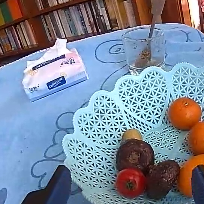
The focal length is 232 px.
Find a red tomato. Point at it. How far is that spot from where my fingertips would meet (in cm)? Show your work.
Where the fingertips would meet: pixel (130, 174), depth: about 12.9 cm
Red tomato: pixel (130, 182), depth: about 19.7 cm
Ahead = object depth - fingertip depth = 19.7 - 12.9 = 6.8 cm
Right of the fingertips: about 0.0 cm
Down from the fingertips: about 2.7 cm
Straight-line distance = sqrt(ahead^2 + right^2 + down^2) = sqrt(6.8^2 + 0.0^2 + 2.7^2) = 7.3 cm
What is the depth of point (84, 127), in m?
0.263
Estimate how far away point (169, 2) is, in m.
1.307
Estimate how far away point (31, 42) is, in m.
1.704
